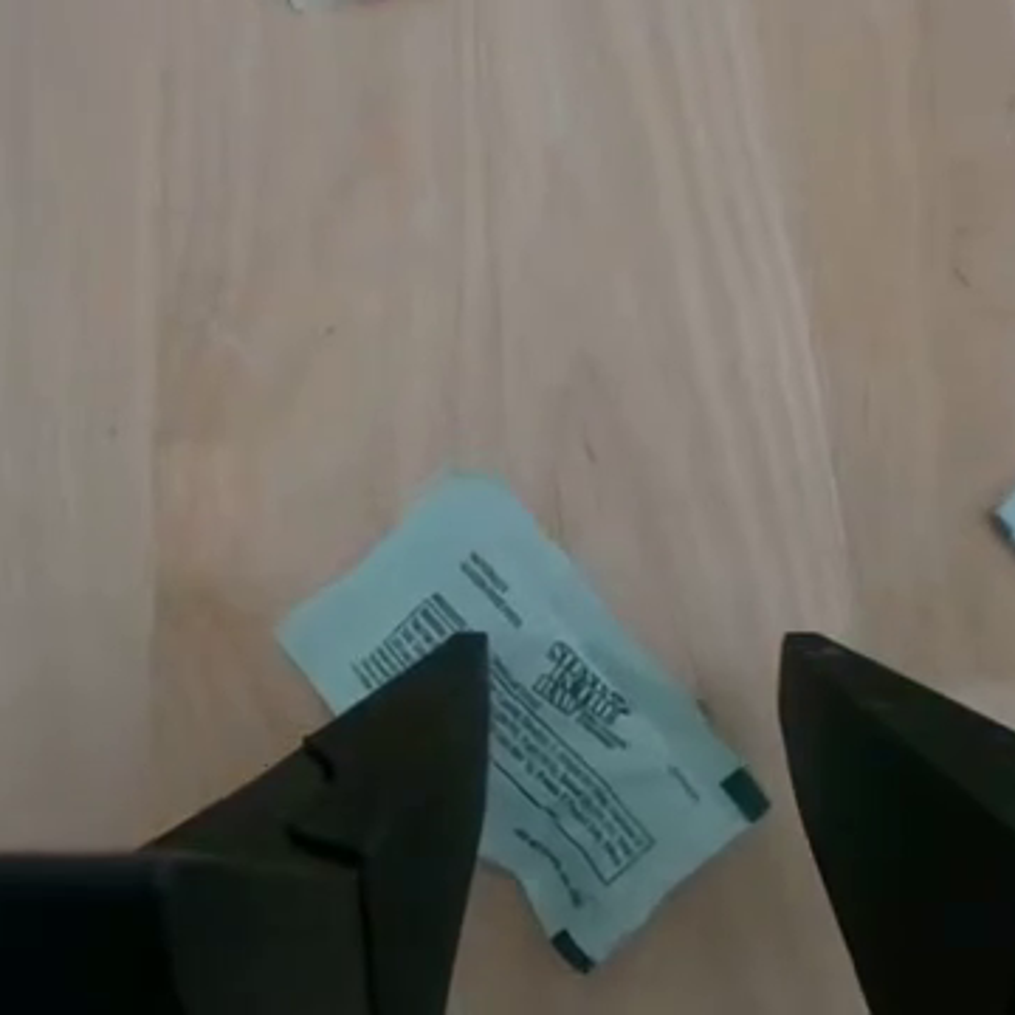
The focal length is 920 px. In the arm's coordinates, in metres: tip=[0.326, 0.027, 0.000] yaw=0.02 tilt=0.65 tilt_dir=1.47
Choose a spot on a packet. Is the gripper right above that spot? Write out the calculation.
Packet: at (539, 717)
Going straight down, the gripper lands at: (614, 679)
Offset right in the image ≈ -0.010 m
Offset up in the image ≈ -0.005 m
Image right, in the arm's axes = (cos(yaw), sin(yaw)) = (cos(0.02), sin(0.02)) = (1.000, 0.020)
Image up, in the arm's axes = (-sin(yaw), cos(yaw)) = (-0.020, 1.000)
Move = offset right * image right + offset up * image up = -0.010 * (1.000, 0.020) + (-0.005) * (-0.020, 1.000) = (-0.010, -0.005) m
Goal = tip + move = (0.326, 0.027) + (-0.010, -0.005) = (0.316, 0.022) m
Length of the move = sqrt((-0.010)^2 + (-0.005)^2) = 0.011 m
Lined up (within 0.02 m)? 0.011 < 0.02, so yes
